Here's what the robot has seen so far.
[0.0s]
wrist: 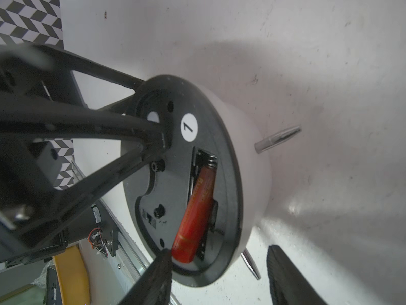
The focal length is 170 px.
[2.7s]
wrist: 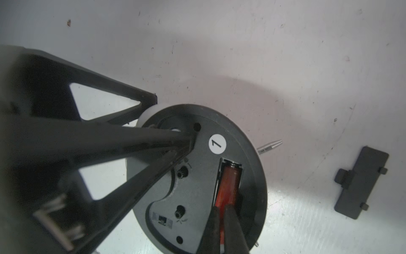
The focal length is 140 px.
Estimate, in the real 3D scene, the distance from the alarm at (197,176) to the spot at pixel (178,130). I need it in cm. 3.4 centimetres
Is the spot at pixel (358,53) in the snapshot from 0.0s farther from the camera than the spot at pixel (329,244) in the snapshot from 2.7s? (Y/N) N
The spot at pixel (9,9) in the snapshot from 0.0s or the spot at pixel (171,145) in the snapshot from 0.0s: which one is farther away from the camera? the spot at pixel (9,9) in the snapshot from 0.0s
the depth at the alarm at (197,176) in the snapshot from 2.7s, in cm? 10.3 centimetres
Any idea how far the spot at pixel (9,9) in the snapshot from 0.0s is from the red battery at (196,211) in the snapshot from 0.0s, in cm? 64.0 centimetres
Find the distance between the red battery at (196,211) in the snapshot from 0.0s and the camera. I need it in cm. 8.9 centimetres
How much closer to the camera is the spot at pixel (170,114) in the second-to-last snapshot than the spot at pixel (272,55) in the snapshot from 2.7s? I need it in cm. 3.1 centimetres
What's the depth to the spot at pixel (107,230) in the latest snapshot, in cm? 7.0 centimetres
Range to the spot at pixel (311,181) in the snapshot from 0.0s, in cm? 9.5 centimetres
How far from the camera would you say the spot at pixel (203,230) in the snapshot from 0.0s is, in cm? 9.0 centimetres
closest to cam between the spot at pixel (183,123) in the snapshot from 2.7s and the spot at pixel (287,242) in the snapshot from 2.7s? the spot at pixel (183,123) in the snapshot from 2.7s
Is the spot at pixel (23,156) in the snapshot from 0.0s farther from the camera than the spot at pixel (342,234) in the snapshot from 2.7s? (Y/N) N
